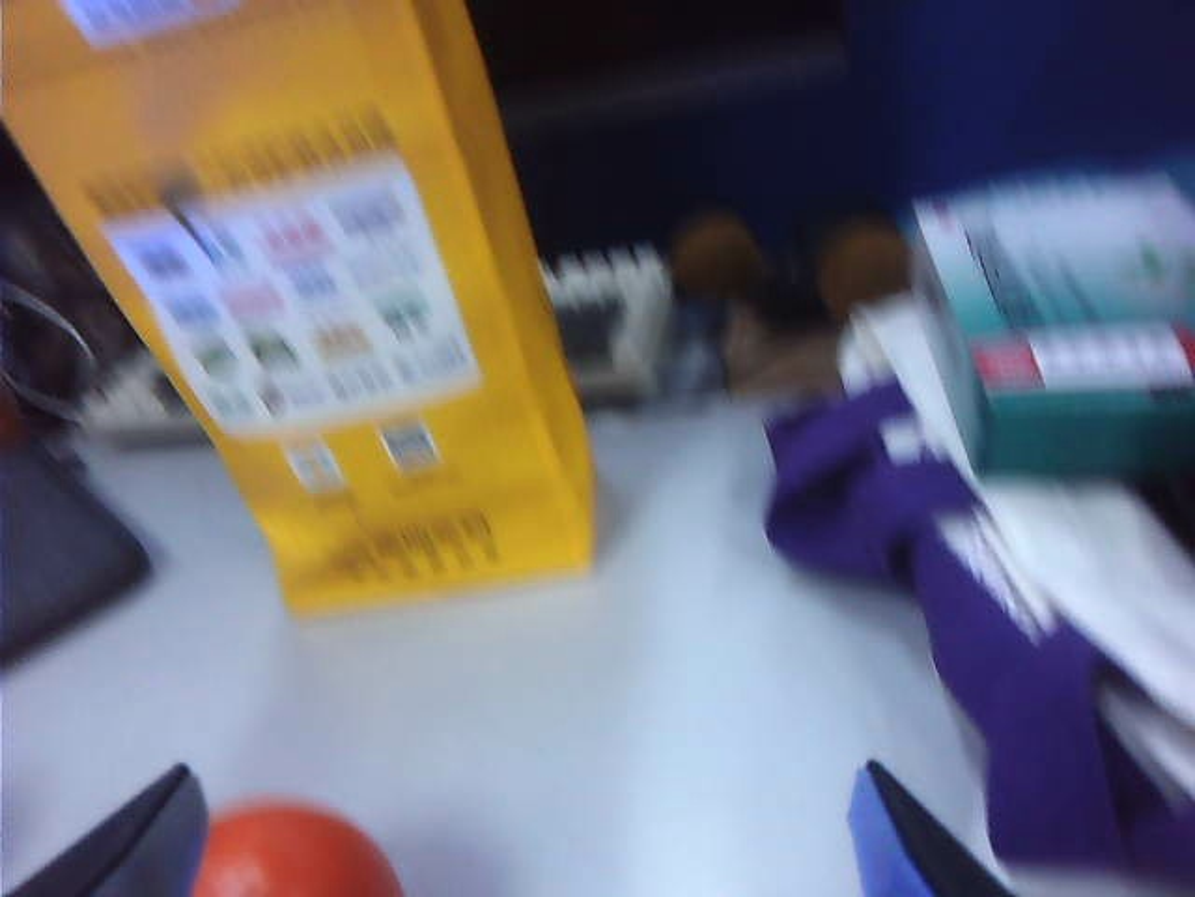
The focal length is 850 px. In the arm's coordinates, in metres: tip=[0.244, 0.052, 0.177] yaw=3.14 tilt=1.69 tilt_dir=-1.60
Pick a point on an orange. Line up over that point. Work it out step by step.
Orange: pixel (292, 853)
Going straight down, the gripper lands: below the image
Gap right in the image ≈ -0.093 m
Gap up in the image ≈ 0.081 m
Image right, in the arm's axes = (cos(yaw), sin(yaw)) = (cos(3.14), sin(3.14)) = (-1.000, 0.002)
Image up, in the arm's axes = (-sin(yaw), cos(yaw)) = (-0.002, -1.000)
Move = gap right · image right + gap up · image up = -0.093 · (-1.000, 0.002) + 0.081 · (-0.002, -1.000) = (0.093, -0.081) m
Target = tip + move = (0.244, 0.052) + (0.093, -0.081) = (0.337, -0.029) m
Length of the move = √(0.093² + (-0.081)²) = 0.123 m
Lined up before the move (within 0.02 m)? 0.123 ≥ 0.02, so no
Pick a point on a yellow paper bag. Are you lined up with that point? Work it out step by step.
Yellow paper bag: pixel (320, 316)
Going straight down, the gripper lands: below the image
Gap right in the image ≈ -0.101 m
Gap up in the image ≈ 0.233 m
Image right, in the arm's axes = (cos(yaw), sin(yaw)) = (cos(3.14), sin(3.14)) = (-1.000, 0.002)
Image up, in the arm's axes = (-sin(yaw), cos(yaw)) = (-0.002, -1.000)
Move = gap right · image right + gap up · image up = -0.101 · (-1.000, 0.002) + 0.233 · (-0.002, -1.000) = (0.101, -0.233) m
Target = tip + move = (0.244, 0.052) + (0.101, -0.233) = (0.345, -0.181) m
Length of the move = √(0.101² + (-0.233)²) = 0.254 m
Lined up (within 0.02 m)? 0.254 ≥ 0.02, so no
